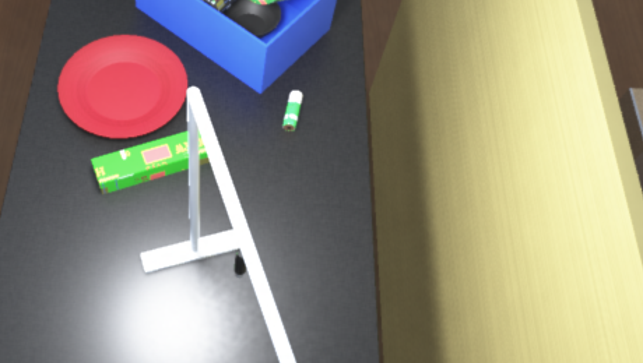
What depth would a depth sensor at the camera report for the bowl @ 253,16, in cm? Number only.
129.9
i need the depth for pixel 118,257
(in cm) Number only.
102.6
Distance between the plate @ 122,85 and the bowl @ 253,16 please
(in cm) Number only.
28.3
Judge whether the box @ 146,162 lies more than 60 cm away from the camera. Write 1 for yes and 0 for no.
1
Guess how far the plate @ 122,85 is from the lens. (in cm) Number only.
118.1
